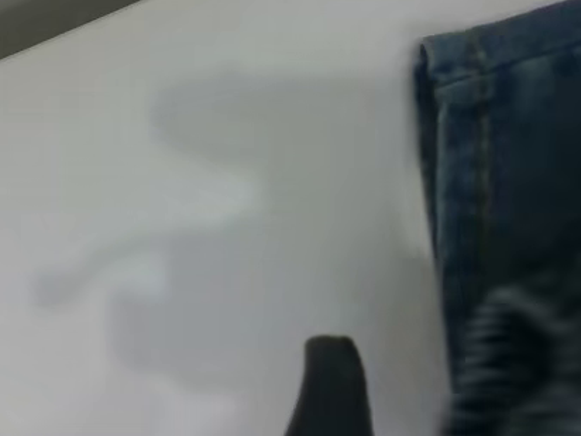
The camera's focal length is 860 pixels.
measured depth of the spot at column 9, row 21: 17 inches
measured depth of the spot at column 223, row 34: 13 inches
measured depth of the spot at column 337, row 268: 13 inches
